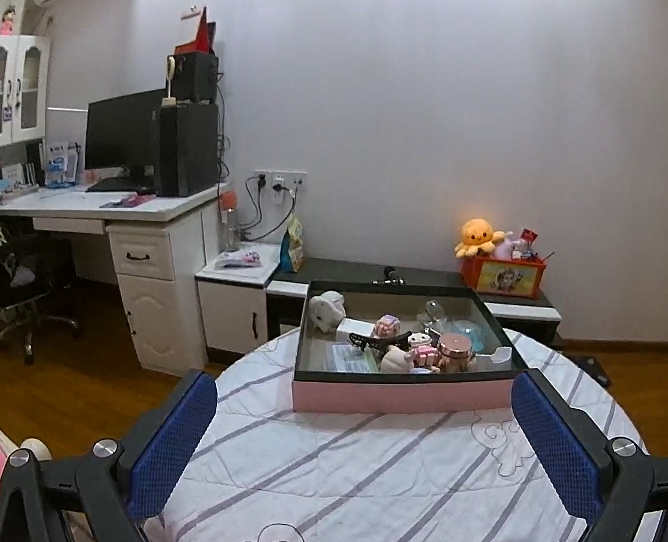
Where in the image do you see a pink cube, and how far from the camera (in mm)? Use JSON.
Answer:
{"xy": [386, 325], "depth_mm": 470}

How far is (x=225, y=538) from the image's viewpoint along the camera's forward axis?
0.227 metres

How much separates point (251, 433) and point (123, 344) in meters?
1.563

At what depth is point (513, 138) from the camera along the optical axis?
1323 mm

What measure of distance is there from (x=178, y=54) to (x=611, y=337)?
257.1 cm

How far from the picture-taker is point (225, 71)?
139.5cm

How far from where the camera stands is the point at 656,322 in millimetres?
1492

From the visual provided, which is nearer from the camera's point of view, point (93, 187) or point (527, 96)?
point (527, 96)

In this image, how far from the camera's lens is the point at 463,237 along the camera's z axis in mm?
1398

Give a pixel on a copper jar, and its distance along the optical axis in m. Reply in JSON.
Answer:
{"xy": [455, 349], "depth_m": 0.419}

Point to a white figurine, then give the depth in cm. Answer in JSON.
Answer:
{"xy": [328, 310], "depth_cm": 52.0}

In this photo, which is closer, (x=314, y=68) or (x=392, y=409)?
(x=392, y=409)

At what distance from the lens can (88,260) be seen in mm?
1911

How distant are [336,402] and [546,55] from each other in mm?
1623

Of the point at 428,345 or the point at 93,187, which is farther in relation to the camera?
the point at 93,187

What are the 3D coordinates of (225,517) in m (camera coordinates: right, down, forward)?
(-0.099, 0.214, 0.247)

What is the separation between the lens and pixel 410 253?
5.209 ft

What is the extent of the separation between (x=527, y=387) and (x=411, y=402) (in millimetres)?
308

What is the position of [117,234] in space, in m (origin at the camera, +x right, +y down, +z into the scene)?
(-0.809, -0.132, 1.151)

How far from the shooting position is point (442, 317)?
0.531 metres

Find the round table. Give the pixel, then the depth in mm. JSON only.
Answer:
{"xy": [369, 495], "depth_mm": 282}
